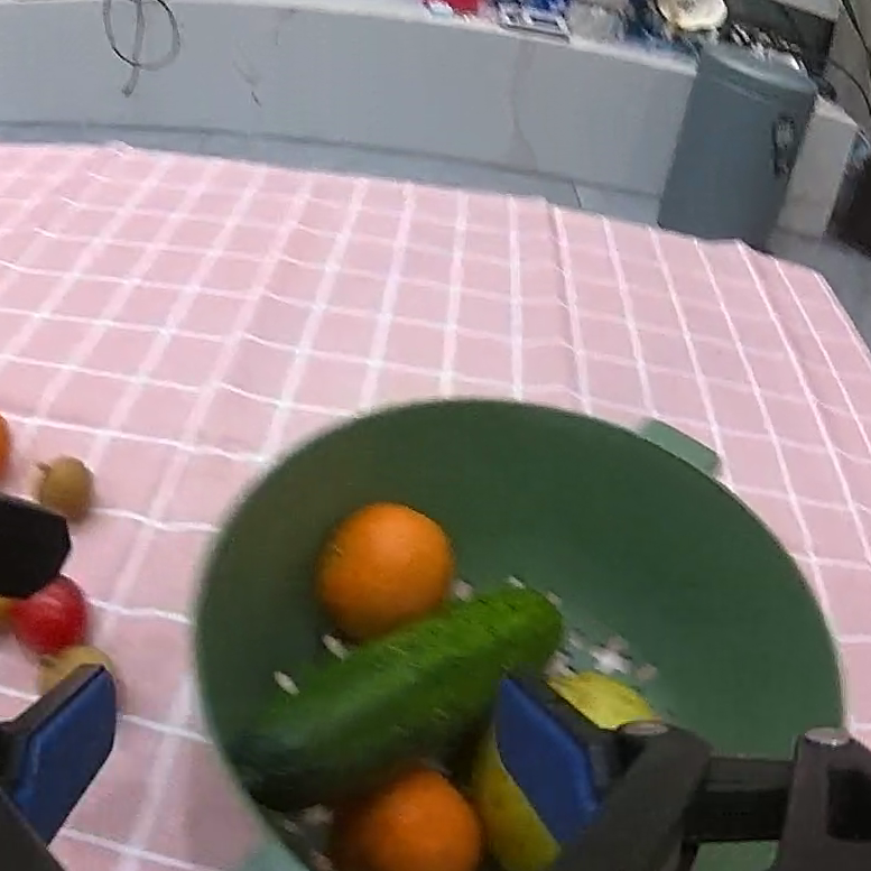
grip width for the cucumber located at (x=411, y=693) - 1.4 in
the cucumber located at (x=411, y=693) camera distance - 8.6 in
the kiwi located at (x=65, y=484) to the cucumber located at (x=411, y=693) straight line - 7.2 in
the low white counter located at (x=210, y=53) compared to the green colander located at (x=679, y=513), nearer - the green colander
